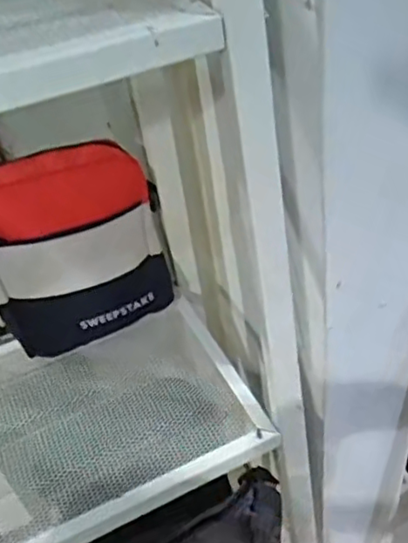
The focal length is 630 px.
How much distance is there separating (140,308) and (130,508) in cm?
19.6

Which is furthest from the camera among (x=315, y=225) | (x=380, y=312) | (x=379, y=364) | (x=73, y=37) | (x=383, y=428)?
(x=383, y=428)

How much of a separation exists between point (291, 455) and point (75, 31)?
1.307 feet

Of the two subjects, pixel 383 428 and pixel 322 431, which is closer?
pixel 322 431

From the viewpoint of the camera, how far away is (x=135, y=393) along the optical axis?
1.964 feet

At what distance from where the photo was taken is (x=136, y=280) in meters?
0.629

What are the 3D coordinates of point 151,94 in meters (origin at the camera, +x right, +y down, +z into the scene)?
(-0.045, -0.153, 0.571)

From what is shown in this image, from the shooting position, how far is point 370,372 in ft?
1.965

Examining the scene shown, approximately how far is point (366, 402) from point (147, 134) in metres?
0.344

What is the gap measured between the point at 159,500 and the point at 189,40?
0.367m

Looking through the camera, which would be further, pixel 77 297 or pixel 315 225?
pixel 77 297

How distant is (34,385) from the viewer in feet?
2.091

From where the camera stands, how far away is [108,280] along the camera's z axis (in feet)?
2.014

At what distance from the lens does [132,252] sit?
2.034 ft

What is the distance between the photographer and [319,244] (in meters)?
0.477

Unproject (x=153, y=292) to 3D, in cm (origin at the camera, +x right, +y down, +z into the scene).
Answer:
(-4.9, 2.2, 64.0)

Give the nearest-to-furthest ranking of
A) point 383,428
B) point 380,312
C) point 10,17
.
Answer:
point 10,17 → point 380,312 → point 383,428

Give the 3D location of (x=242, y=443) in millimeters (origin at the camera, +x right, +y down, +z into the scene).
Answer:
(34, 151, 542)

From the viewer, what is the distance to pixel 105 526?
0.513 metres

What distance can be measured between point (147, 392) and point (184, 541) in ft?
0.725

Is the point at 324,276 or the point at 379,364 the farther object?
the point at 379,364

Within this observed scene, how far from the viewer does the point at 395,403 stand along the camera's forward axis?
0.671m
